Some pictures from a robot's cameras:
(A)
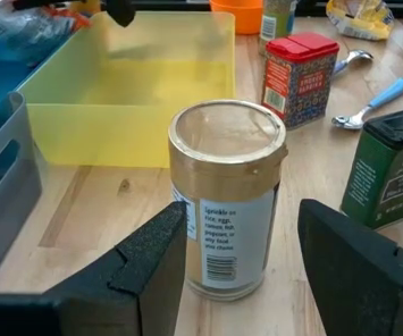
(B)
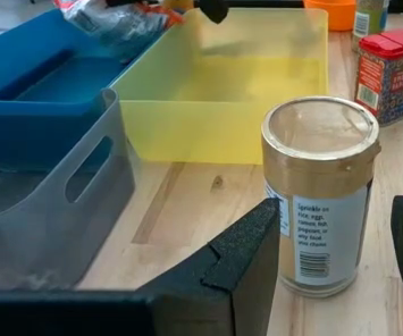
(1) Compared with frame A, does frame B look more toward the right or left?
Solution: left
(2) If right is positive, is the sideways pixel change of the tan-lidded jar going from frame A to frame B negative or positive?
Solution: positive
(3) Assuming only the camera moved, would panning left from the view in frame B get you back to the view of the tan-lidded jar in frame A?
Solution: no
